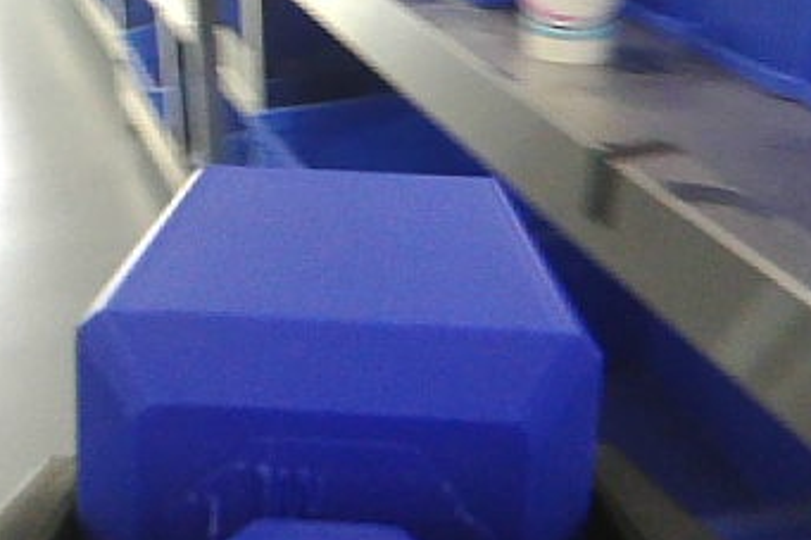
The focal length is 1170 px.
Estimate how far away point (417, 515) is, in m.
0.104
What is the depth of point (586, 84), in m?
0.739
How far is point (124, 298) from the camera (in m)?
0.113
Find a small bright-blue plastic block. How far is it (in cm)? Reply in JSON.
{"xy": [334, 400], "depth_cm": 10.4}
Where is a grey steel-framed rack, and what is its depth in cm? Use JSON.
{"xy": [750, 310], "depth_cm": 50.0}
